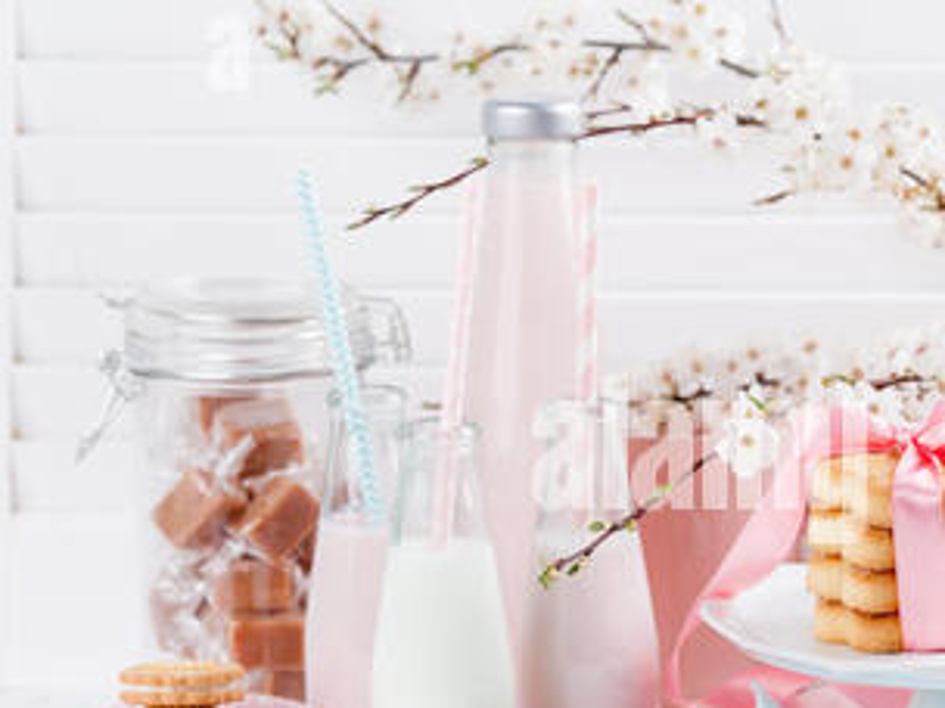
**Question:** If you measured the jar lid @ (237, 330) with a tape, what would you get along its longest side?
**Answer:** 10.7 cm.

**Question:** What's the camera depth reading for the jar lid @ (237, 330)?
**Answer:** 117.2 cm.

